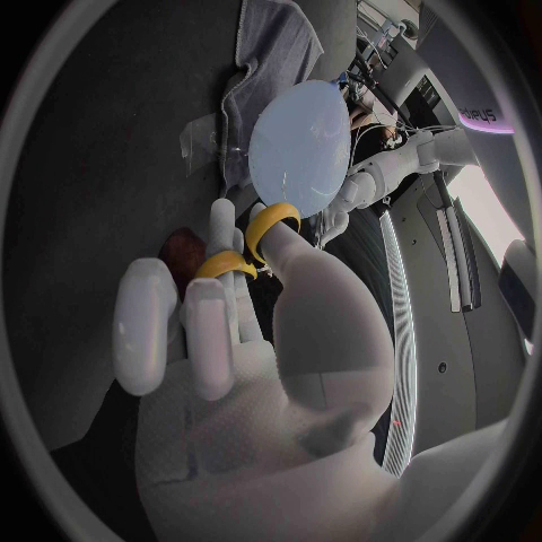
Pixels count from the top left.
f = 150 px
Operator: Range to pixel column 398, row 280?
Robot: ~54.6 inches
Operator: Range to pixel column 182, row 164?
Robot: ~6.0 inches
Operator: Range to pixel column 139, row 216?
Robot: ~5.2 inches
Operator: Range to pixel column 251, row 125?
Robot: ~8.6 inches
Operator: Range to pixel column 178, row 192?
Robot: ~6.9 inches
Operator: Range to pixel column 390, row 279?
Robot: ~59.1 inches
